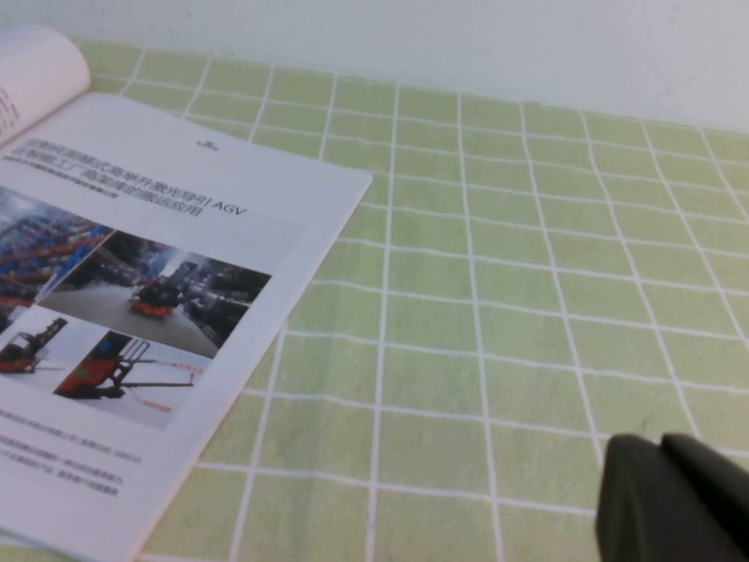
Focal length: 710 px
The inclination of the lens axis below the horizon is 39 degrees.
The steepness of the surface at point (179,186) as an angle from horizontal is 1 degree.
